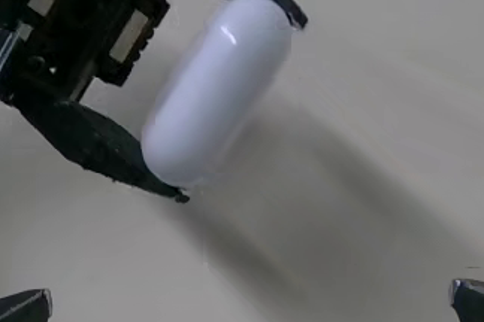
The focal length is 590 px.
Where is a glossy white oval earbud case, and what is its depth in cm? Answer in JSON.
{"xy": [235, 61], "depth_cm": 14.4}
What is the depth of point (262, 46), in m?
0.144
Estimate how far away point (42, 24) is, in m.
0.188
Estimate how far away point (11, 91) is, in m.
0.198
